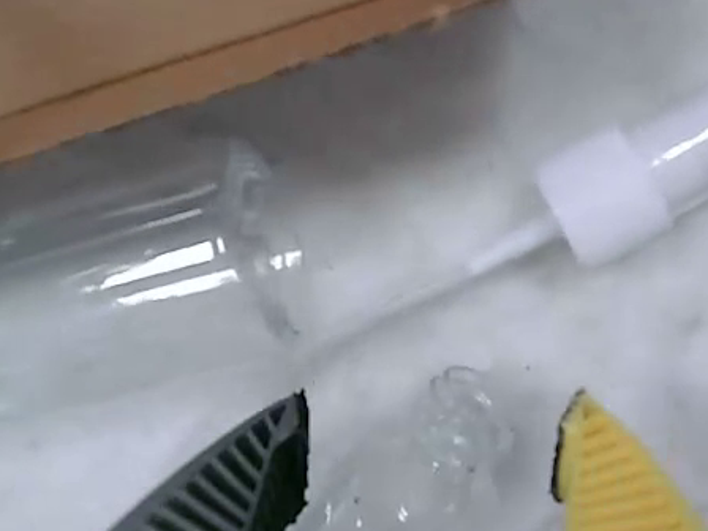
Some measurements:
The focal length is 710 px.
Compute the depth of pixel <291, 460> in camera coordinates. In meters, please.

about 0.120m

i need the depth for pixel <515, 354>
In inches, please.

about 6.3in

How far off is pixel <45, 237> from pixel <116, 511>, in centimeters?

about 7.3cm

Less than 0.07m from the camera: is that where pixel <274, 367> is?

no

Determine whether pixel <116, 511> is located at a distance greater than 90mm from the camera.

yes

